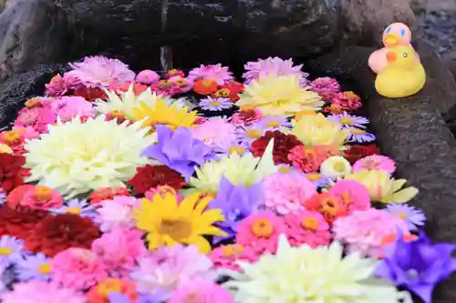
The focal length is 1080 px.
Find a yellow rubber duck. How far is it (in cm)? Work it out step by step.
Location: (400, 74)
Opposite edges: (389, 97), (412, 47)
Size in pixels = √((412 − 389)² + (97 − 47)²) = 55 px
Real size ≈ 6.9 cm
Depth = focal length × real size / size in pixels = 1080 × 6.9 / 55 = 135.5 cm
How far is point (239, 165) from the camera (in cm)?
115.7
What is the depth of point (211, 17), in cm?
157.1
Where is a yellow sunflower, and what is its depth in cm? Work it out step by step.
Location: (178, 221)
Opposite edges: (133, 217), (223, 220)
Size in pixels = √((223 − 133)² + (220 − 217)²) = 90 px
Real size ≈ 8.9 cm
Depth = focal length × real size / size in pixels = 1080 × 8.9 / 90 = 106.8 cm
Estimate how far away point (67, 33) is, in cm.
160.1
